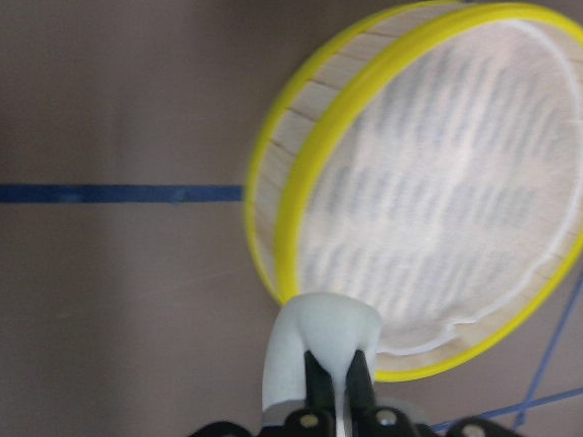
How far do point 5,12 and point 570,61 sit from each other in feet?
0.931

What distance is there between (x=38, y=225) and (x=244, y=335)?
0.143 meters

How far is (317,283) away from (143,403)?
0.140 meters

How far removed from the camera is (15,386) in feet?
0.875

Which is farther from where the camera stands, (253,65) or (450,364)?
(450,364)

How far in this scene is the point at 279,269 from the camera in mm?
228

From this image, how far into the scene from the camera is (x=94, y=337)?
0.895 feet

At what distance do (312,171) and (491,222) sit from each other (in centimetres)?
17.3

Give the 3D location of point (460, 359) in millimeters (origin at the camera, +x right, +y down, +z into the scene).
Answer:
(111, 93, 307)

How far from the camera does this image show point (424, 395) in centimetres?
41.5

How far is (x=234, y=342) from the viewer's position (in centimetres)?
31.3

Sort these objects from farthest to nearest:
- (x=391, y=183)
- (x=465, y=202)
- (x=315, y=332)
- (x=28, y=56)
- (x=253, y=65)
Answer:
(x=465, y=202)
(x=391, y=183)
(x=253, y=65)
(x=28, y=56)
(x=315, y=332)

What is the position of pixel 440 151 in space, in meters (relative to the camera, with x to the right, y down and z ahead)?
(0.089, -0.040, 0.278)

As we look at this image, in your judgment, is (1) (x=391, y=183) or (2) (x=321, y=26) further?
(1) (x=391, y=183)

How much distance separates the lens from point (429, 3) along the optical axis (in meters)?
0.249

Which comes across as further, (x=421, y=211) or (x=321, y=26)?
(x=421, y=211)

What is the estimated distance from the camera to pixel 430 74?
0.251 m

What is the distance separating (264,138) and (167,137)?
5.0 cm

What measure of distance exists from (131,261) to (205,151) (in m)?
0.074

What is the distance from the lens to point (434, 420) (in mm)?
438

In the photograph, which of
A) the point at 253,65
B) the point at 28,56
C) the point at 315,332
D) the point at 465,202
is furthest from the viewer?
the point at 465,202

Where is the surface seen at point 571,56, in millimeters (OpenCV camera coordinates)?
(154, -90, 255)

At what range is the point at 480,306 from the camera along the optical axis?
332 millimetres
